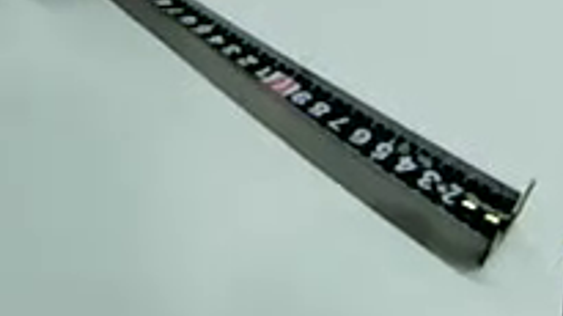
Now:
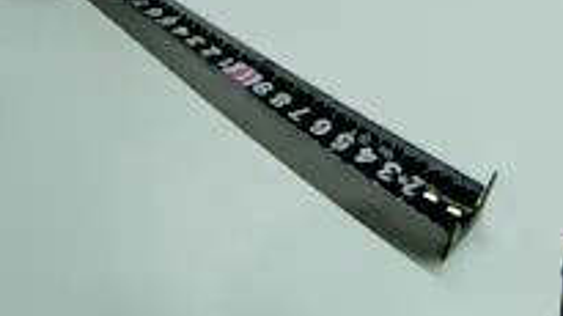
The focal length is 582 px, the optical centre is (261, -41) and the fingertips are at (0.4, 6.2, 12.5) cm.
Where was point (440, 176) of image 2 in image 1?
[477, 184]
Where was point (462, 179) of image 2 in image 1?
[500, 188]
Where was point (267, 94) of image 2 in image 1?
[306, 103]
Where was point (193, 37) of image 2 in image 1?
[229, 45]
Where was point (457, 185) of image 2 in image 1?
[494, 193]
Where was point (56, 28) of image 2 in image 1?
[84, 33]
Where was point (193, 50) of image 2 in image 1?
[229, 59]
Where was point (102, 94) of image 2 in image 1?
[137, 101]
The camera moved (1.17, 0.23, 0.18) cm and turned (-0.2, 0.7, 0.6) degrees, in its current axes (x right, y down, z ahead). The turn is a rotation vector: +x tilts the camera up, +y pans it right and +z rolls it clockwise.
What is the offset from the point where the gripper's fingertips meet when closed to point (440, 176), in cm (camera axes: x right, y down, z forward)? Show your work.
Same point in image 1: (477, 184)
Lens distortion: too large to triangulate
Depth by eye ≈ 16.8 cm
Right of the camera ≈ 5.6 cm
Down from the camera ≈ 6.8 cm
From the fingertips = (right, down, depth) − fingertips = (5.6, 6.8, 16.8) − (0.4, 6.2, 12.5) = (5.2, 0.6, 4.3) cm
Between the fingers? no
